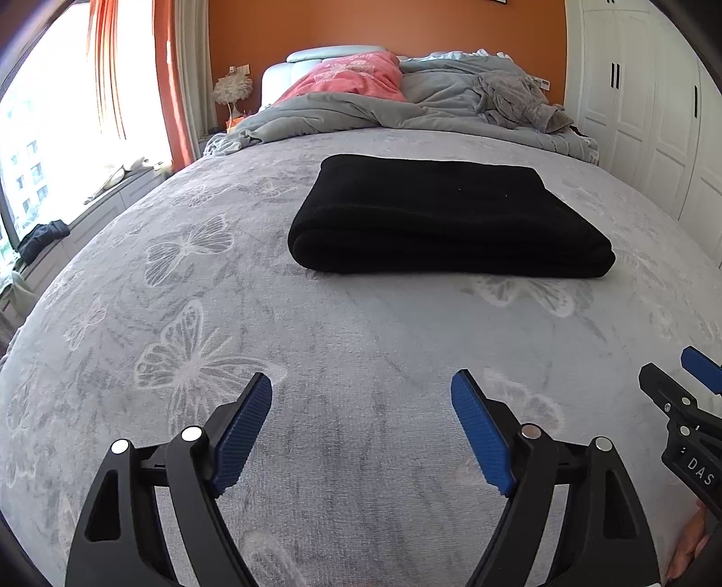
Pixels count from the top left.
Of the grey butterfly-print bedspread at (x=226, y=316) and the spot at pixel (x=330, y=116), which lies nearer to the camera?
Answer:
the grey butterfly-print bedspread at (x=226, y=316)
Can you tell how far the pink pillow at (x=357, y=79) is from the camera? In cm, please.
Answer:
88.1 cm
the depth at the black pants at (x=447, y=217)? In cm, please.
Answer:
19.8 cm
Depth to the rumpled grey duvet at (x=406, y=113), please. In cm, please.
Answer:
86.7 cm
